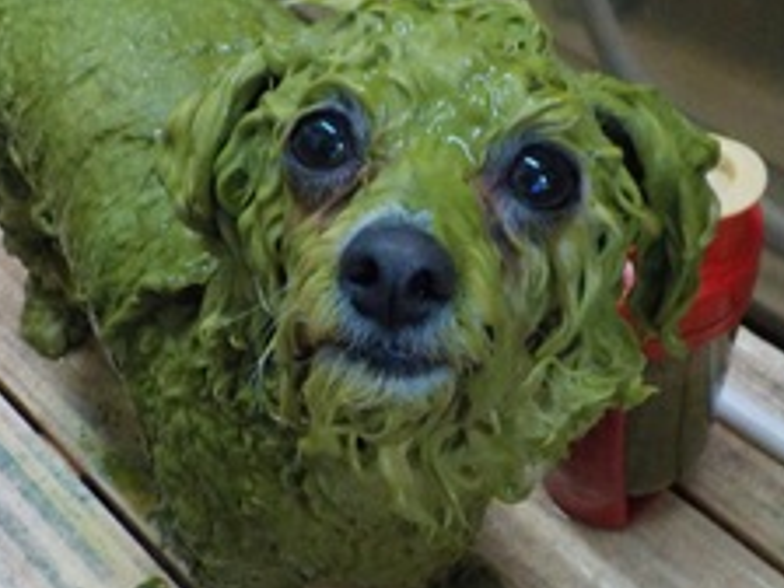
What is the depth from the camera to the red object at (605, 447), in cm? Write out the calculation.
Edges: (762, 206), (562, 510)
Physical span parallel to the image plane ≈ 17.9 cm
Apparent span = √((762 - 562)² + (510 - 206)²) = 364 px
Focal length ≈ 1210 px
Distance = focal length · physical span / apparent span = 1210 · 17.9 / 364 = 59.5 cm
